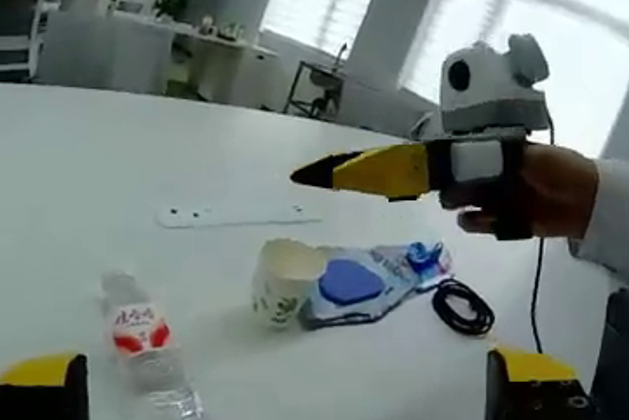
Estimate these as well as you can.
**Question:** If the bottle located at column 166, row 410 were turned to face away from the paper cup, which way would it face in the image, right or left?
**Answer:** Left

**Question:** If a scanner swept across the photo starting from its left edge, which would it reach first, the paper cup or the bottle located at column 166, row 410?
**Answer:** The bottle

**Question:** Applying a synthetic depth-of-field filter focused right near the lens, which would lose more detail, the paper cup or the bottle located at column 166, row 410?
**Answer:** The paper cup

**Question:** If you scatter-plot the objects' pixel coordinates on matplotlib's default y-up axes without inverting them, which of the bottle located at column 166, row 410 or the paper cup is plotted lower?
**Answer:** The paper cup

**Question:** A robot reported the bottle located at column 166, row 410 as the less distant object compared with the paper cup. Was that report accurate?
**Answer:** Yes

